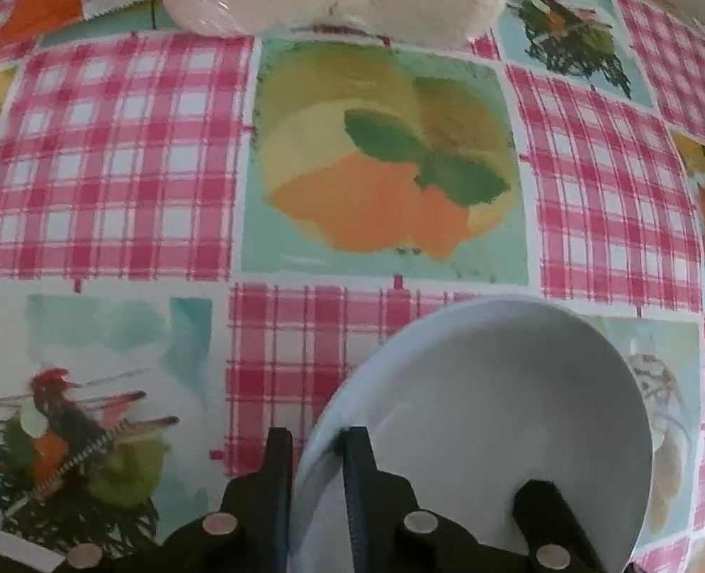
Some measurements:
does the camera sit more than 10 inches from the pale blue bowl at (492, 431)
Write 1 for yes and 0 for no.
0

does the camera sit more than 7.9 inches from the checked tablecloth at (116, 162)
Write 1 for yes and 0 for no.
0

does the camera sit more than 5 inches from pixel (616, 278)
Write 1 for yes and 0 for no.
1

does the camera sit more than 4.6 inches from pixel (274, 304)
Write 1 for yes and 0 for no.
1

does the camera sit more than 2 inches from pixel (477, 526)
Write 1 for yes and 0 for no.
1

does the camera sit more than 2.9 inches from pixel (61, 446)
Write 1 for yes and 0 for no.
1

